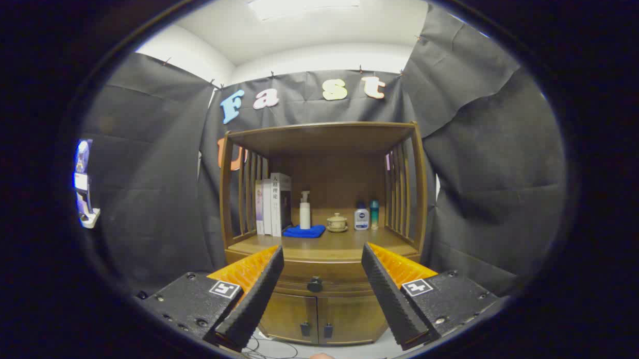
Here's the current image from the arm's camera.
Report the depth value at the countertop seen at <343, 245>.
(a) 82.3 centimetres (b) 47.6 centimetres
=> (b)
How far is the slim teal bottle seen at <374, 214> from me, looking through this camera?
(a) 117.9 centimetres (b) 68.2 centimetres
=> (b)
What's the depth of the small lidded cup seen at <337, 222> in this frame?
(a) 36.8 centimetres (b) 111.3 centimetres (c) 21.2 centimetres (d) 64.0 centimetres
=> (d)
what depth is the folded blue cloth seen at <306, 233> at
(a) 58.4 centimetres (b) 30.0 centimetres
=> (a)
